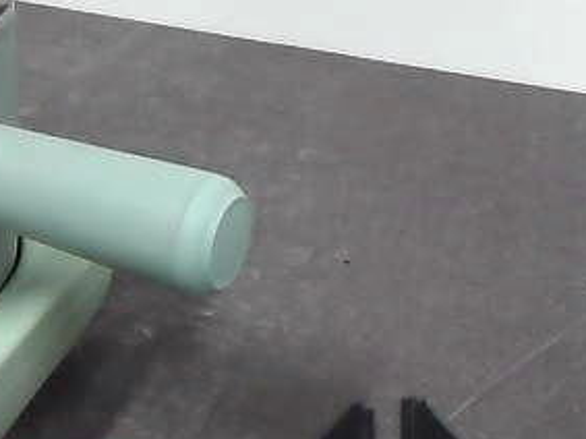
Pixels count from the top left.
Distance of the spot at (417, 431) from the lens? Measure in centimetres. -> 10.9 centimetres
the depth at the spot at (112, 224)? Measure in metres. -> 0.240 metres
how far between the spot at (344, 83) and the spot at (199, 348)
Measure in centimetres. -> 34.1 centimetres
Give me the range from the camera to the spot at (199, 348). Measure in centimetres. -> 38.3 centimetres
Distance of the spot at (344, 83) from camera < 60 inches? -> yes
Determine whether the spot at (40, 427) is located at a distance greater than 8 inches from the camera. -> yes
